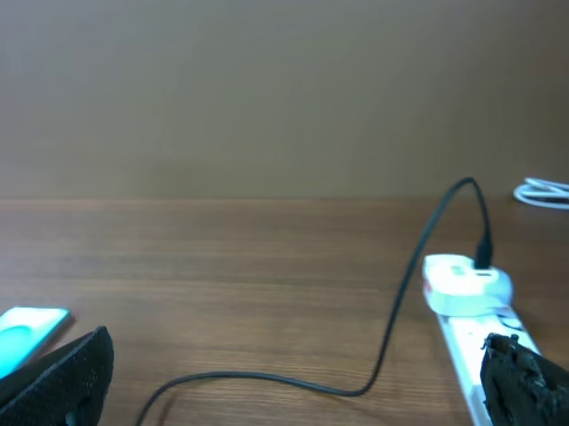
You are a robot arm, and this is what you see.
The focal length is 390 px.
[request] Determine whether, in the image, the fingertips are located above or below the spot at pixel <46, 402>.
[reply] above
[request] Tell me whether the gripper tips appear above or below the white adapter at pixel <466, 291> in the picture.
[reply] below
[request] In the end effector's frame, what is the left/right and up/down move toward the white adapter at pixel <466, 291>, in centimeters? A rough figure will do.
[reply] right by 14 / down by 13
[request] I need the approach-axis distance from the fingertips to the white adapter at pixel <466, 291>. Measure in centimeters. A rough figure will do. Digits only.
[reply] 20
